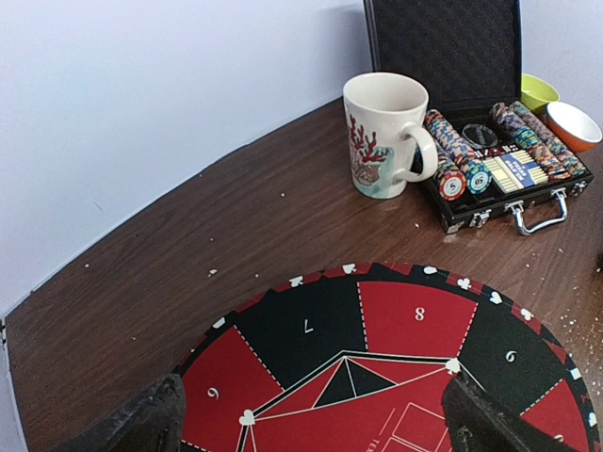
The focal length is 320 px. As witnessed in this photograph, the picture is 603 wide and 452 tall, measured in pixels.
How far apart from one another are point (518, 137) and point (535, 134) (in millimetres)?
39

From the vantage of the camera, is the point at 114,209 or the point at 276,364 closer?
the point at 276,364

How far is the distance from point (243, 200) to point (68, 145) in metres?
0.259

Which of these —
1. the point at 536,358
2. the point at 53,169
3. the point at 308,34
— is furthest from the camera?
the point at 308,34

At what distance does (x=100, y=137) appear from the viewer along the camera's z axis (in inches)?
13.67

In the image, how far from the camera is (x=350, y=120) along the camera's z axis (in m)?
0.330

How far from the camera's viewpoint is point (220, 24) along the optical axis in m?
0.356

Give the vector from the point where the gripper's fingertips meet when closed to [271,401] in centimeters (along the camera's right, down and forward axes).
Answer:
(-3.8, 10.4, 17.6)

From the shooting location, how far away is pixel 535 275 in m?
0.315

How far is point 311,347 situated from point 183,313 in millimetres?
151

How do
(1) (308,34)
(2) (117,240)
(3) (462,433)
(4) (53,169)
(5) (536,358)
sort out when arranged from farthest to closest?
(1) (308,34) → (2) (117,240) → (4) (53,169) → (5) (536,358) → (3) (462,433)

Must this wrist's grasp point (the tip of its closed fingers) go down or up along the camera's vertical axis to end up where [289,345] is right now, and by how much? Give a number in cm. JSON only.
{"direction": "down", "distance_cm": 5.7}

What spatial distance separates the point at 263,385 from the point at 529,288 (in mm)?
314

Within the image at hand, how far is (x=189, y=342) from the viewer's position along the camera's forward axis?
313 mm

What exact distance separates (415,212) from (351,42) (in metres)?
0.346

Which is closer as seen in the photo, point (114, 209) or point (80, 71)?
point (80, 71)

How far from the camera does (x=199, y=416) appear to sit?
0.864ft

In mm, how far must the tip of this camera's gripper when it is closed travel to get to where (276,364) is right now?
214

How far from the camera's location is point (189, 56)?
1.183 feet

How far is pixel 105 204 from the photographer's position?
405mm

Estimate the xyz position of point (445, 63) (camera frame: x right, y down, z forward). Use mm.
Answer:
(215, -275, 426)

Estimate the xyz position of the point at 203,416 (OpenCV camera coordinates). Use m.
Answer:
(-0.105, 0.177, 0.263)

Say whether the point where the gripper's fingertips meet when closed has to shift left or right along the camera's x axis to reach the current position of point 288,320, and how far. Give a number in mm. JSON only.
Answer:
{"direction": "left", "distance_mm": 24}

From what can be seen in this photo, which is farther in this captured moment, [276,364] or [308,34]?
[308,34]

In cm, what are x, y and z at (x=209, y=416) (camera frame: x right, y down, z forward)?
(-9.8, 17.6, 26.3)

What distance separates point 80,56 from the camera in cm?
26.5

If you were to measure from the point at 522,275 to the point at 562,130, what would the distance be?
0.288 m
